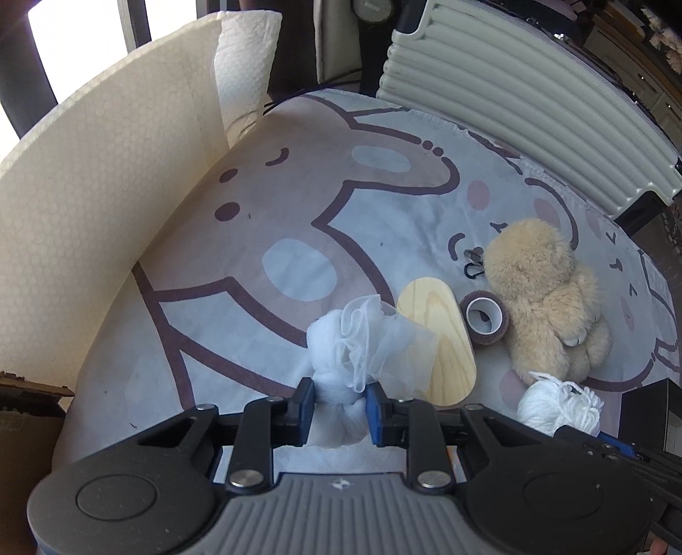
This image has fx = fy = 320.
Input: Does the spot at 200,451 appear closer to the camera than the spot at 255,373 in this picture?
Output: yep
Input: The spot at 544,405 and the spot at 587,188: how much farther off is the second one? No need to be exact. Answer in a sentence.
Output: Depth-wise, the spot at 587,188 exceeds the spot at 544,405 by 158 mm.
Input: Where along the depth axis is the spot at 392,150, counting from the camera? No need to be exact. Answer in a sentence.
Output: The range from the camera to the spot at 392,150 is 320 mm.
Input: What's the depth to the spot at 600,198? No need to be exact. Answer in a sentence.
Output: Measured from the camera, the spot at 600,198 is 336 mm away.
